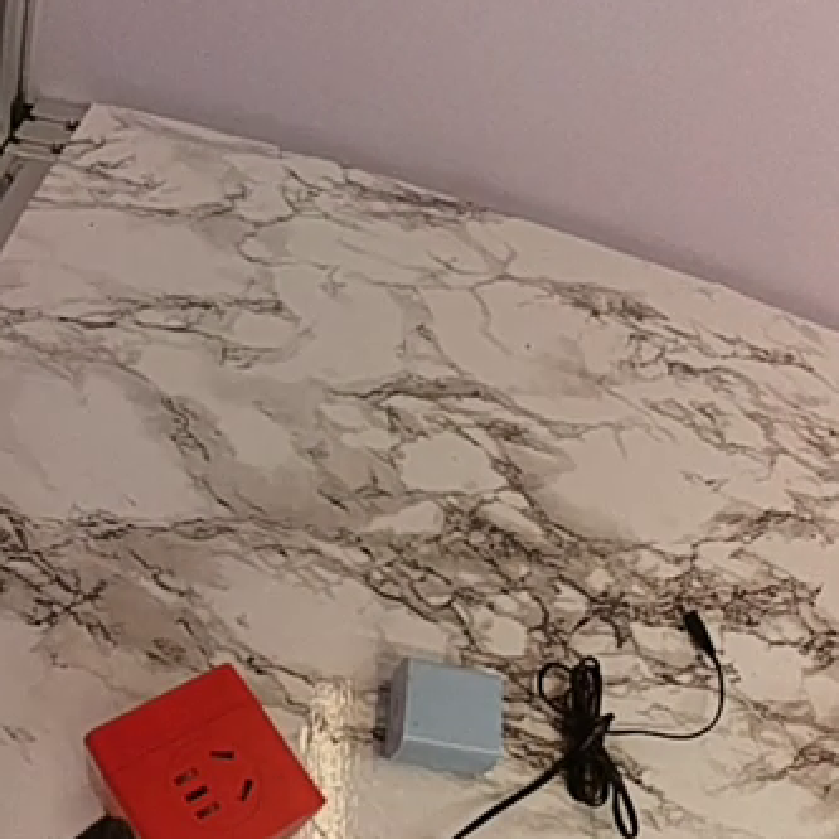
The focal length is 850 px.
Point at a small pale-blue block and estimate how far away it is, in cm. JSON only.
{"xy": [442, 704], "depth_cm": 32.9}
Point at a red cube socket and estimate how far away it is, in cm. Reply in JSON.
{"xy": [195, 764], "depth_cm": 24.5}
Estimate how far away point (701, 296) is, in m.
0.655
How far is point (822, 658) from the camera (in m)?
0.465
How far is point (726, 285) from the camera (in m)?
0.695
